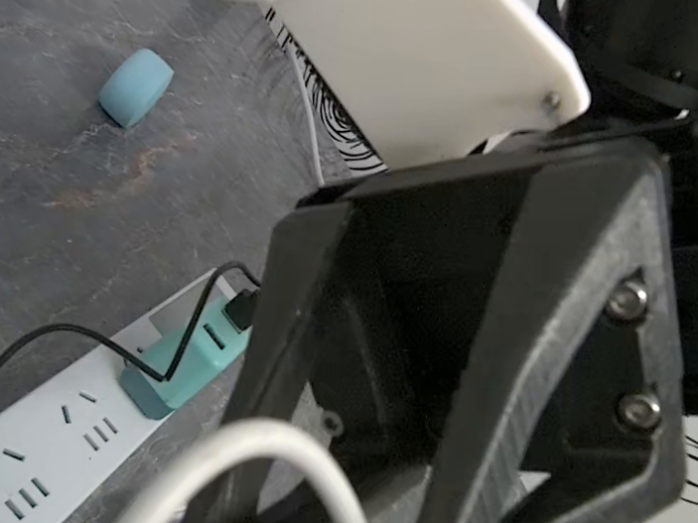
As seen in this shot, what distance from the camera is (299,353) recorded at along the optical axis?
122 mm

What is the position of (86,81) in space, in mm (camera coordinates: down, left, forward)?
(-107, 168, 459)

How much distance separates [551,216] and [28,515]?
0.693 feet

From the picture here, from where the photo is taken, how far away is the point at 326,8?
0.132 metres

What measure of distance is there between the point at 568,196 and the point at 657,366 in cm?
3.3

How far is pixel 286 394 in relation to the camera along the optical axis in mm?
119

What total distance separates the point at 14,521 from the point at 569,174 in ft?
0.702

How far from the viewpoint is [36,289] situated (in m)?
0.335

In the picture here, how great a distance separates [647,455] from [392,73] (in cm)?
8.5

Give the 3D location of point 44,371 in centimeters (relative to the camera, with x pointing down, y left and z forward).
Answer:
(4.8, 13.7, 31.2)

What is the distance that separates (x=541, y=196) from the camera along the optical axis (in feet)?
0.381

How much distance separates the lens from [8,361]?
302 mm

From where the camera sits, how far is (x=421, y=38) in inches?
5.20

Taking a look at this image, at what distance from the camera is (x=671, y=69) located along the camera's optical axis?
15.4 centimetres

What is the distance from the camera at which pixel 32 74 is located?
0.419 metres

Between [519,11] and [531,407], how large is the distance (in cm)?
7.0

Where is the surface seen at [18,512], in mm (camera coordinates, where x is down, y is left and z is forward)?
(82, 113, 234)

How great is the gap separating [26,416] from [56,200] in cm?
15.2
